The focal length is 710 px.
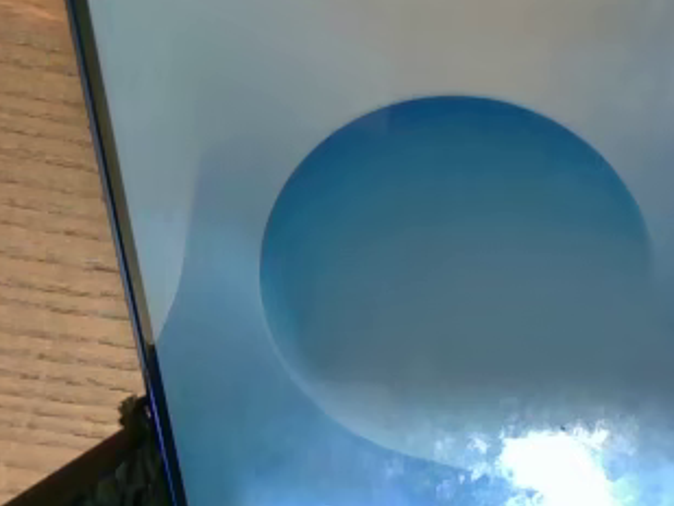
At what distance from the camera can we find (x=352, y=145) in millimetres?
74

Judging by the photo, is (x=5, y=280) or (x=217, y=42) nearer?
(x=217, y=42)

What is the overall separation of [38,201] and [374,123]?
2.35 inches

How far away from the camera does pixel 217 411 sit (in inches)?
3.52

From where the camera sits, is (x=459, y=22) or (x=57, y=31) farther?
(x=57, y=31)

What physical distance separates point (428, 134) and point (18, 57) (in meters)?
0.06

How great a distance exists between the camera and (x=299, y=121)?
74mm

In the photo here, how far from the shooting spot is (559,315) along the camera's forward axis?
7.6cm

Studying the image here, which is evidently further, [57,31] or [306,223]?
[57,31]

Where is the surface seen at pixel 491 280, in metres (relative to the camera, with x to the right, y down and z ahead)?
(0.017, 0.003, 0.076)

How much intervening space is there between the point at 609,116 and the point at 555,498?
4.8 cm

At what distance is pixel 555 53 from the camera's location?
66 millimetres

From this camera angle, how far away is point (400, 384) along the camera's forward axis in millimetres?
83

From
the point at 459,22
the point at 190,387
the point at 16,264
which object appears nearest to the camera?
the point at 459,22

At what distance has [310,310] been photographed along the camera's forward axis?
8.2 centimetres

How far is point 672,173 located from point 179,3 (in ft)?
0.17

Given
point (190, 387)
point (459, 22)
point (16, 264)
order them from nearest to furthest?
point (459, 22) < point (190, 387) < point (16, 264)

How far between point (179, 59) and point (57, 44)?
0.04 m

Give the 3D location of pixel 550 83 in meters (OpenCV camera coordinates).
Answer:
(0.021, -0.017, 0.067)

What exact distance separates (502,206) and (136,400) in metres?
0.07

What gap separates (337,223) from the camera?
77 millimetres

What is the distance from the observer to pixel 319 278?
80 millimetres

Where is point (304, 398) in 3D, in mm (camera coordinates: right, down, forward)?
(-3, 17, 86)
